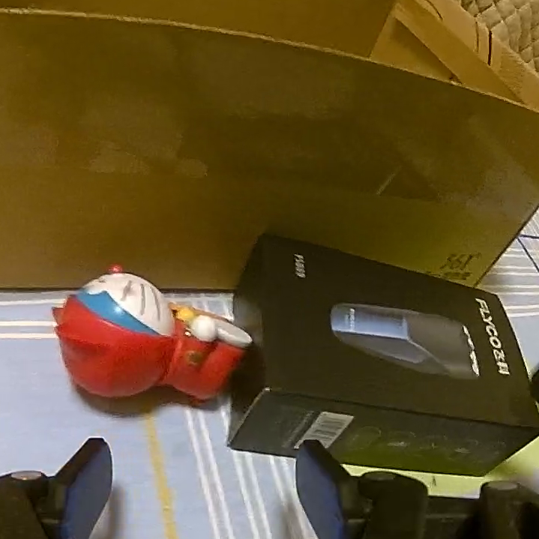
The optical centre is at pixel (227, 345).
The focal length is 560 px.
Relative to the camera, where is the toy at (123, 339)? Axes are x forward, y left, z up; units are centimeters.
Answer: (18.3, 2.8, -0.8)
